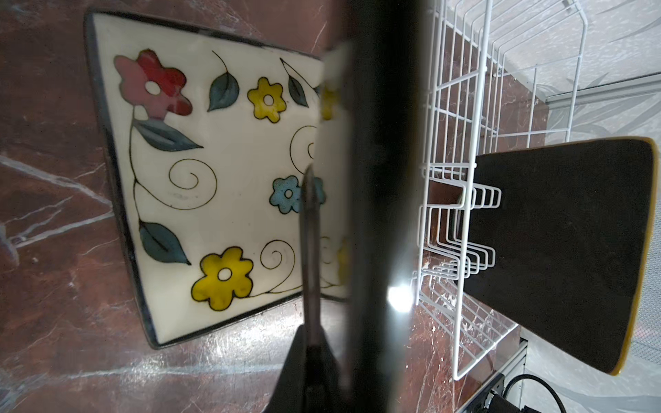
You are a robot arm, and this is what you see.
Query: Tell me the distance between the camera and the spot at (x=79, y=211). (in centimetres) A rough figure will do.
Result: 15 centimetres
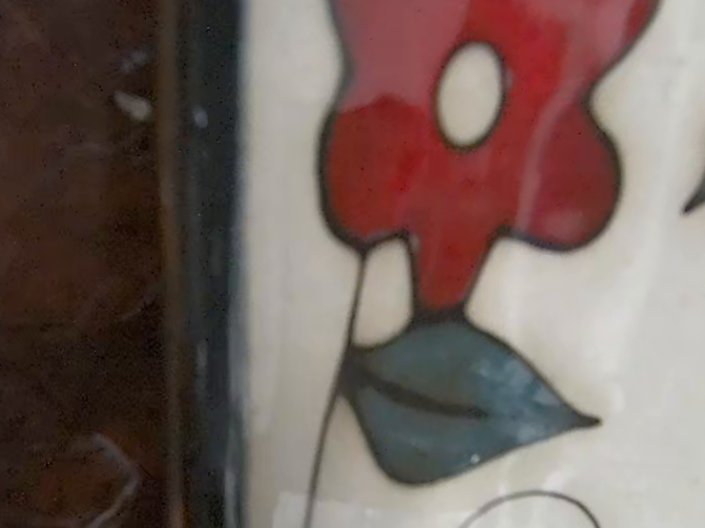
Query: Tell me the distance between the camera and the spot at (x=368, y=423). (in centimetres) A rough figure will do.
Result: 8 centimetres
